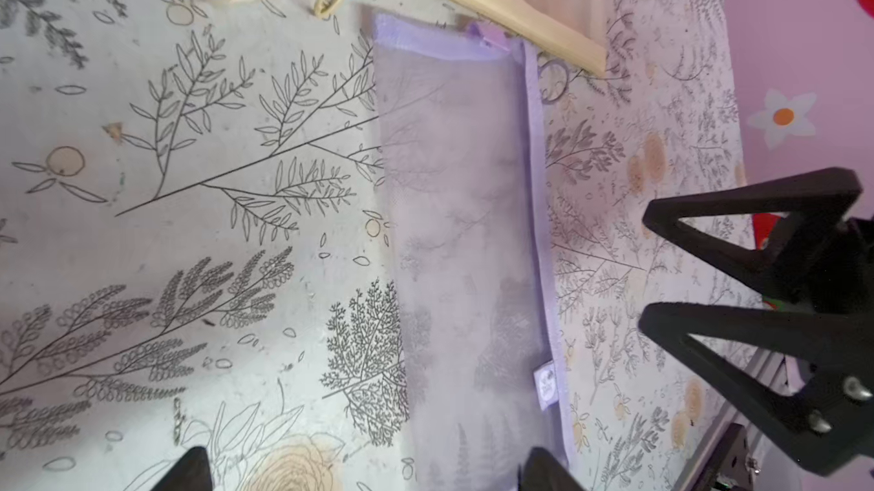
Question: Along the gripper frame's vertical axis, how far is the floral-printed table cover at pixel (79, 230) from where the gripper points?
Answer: up: 3 cm

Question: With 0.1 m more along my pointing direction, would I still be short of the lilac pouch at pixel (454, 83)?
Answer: yes

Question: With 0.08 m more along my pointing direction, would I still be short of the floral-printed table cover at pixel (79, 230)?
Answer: no

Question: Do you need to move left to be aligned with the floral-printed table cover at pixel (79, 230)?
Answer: yes

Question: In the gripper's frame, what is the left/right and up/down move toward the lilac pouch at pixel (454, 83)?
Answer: right: 4 cm / up: 5 cm

